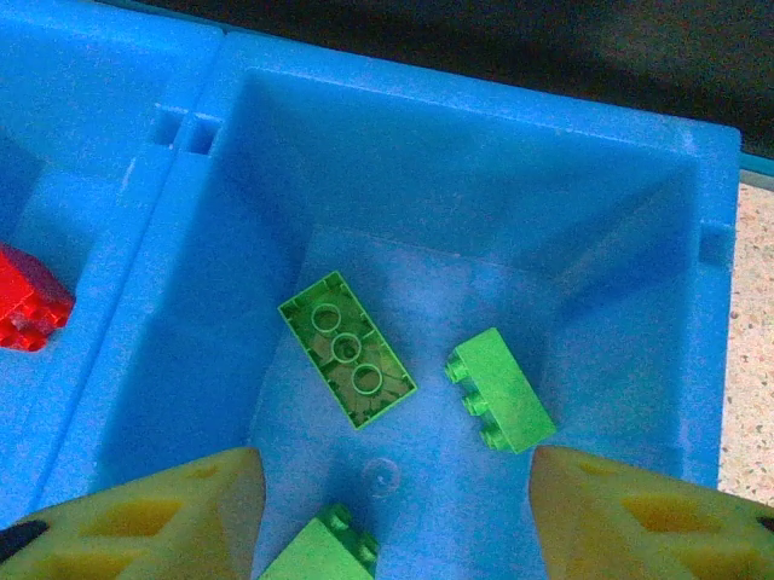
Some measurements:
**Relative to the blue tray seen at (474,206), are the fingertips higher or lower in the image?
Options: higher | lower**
lower

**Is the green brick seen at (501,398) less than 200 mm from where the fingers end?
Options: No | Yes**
Yes

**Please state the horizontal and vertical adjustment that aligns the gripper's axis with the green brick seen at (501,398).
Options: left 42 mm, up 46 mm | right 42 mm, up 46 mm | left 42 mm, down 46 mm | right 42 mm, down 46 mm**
right 42 mm, down 46 mm

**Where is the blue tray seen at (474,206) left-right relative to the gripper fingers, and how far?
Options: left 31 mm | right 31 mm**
right 31 mm

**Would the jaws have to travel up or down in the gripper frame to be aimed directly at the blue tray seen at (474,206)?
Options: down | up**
up

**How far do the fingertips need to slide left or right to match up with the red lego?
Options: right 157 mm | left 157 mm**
left 157 mm

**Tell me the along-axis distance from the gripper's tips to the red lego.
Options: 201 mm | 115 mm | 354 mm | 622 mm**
115 mm

